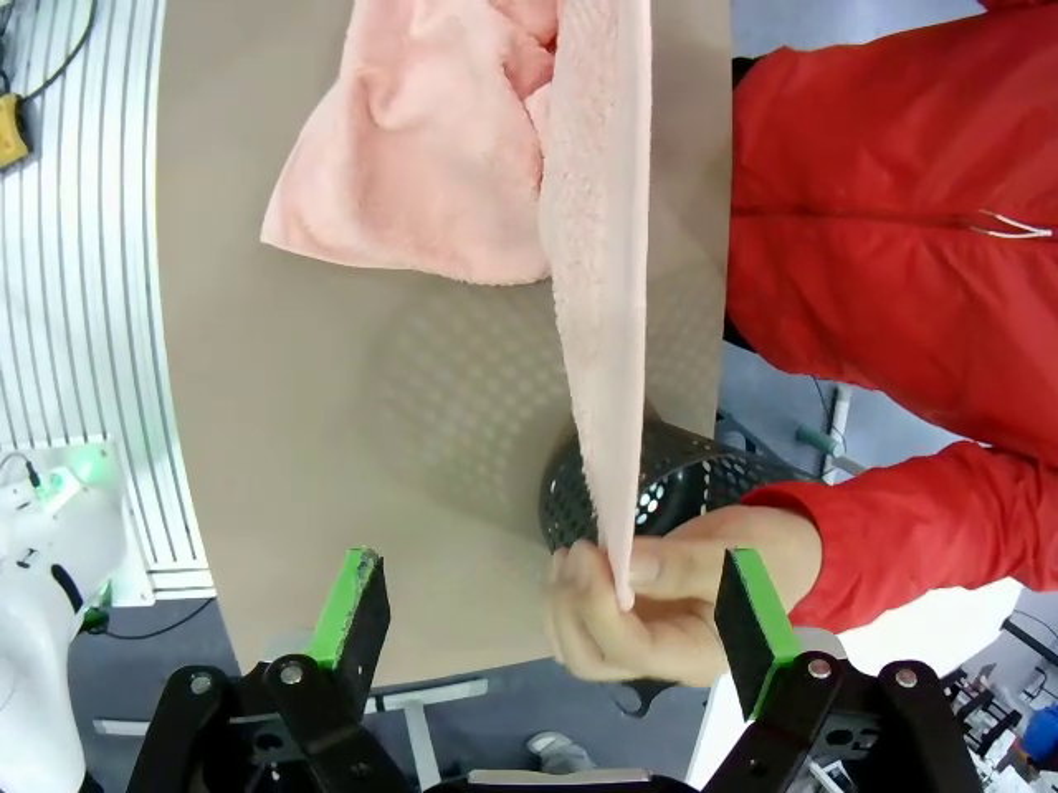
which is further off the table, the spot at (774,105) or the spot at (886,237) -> the spot at (886,237)
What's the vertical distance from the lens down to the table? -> about 57.3 centimeters
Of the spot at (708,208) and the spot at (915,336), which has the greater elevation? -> the spot at (915,336)
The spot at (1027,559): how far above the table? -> about 39.8 centimeters
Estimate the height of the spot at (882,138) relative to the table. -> about 21.1 centimeters
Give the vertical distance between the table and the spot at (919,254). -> about 25.7 centimeters
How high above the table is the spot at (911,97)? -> about 23.6 centimeters
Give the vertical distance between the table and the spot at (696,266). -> about 0.0 centimeters
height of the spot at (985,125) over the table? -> about 31.4 centimeters
